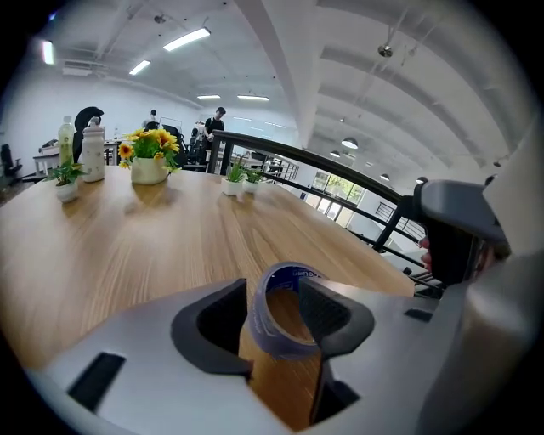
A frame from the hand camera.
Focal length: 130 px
Query: The spot at (185, 248) or the spot at (207, 200): which one is nearer the camera?
Result: Pretty sure it's the spot at (185, 248).
Query: Does the spot at (344, 173) lie farther from the camera than the spot at (277, 273)? Yes or no?
Result: Yes.
Query: Is the spot at (263, 104) less than 600 centimeters away from where the picture was taken? Yes or no?
Result: Yes.
Query: What's the as-the-crow-flies distance from the spot at (371, 234) to the spot at (207, 200) in cm?
Result: Estimated: 600.1 centimeters.
Query: Need depth of the spot at (163, 271) from the camera. I need it in cm.
Result: About 11.7 centimeters from the camera.
Query: Check whether the distance from the camera to the spot at (371, 234) exceeds 1000 centimeters. Yes or no?
Result: No.
